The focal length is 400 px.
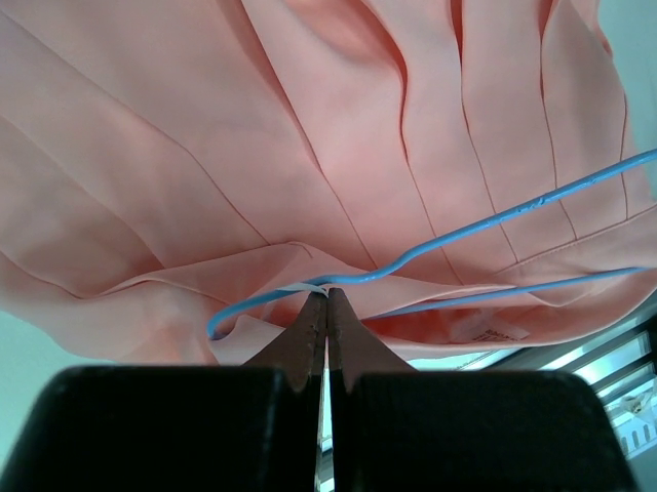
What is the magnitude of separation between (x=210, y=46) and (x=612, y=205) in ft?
0.833

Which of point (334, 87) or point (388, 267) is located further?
point (388, 267)

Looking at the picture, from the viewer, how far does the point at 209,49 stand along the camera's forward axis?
0.173m

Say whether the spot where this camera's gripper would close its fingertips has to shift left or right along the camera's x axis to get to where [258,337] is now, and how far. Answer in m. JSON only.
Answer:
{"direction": "left", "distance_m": 0.028}

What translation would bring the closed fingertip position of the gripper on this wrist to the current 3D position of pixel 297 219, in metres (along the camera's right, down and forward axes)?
(-0.014, -0.033, 0.068)

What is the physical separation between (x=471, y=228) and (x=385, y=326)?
79 mm

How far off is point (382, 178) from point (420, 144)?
1.10 inches

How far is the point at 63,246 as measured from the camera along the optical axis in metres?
0.195

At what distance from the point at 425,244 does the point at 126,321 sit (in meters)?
0.169

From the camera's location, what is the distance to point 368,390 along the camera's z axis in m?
0.035

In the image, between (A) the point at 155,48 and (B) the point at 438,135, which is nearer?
(A) the point at 155,48

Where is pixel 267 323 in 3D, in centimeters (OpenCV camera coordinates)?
(-2.6, 3.3, 17.6)

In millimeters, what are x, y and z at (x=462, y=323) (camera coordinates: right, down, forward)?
(85, 48, 254)

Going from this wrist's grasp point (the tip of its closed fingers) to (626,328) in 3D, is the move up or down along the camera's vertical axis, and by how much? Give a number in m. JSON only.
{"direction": "down", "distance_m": 0.046}

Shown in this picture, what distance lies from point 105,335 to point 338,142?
0.152m

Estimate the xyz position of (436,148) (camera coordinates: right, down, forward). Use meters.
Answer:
(0.061, -0.056, 0.224)

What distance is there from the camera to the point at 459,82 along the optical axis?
21.3 centimetres

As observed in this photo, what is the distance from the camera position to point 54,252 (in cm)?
19.5

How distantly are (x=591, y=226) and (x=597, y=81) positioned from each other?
87 mm

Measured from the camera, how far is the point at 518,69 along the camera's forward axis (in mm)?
220

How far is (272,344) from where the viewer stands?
9.2 centimetres

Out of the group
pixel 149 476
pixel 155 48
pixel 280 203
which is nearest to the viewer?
pixel 149 476

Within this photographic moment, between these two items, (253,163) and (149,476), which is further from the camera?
(253,163)

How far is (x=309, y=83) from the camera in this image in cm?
17.5

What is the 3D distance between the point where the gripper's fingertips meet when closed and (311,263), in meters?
0.050

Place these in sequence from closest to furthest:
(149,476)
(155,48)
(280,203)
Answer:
(149,476), (155,48), (280,203)

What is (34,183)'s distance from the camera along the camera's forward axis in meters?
0.185
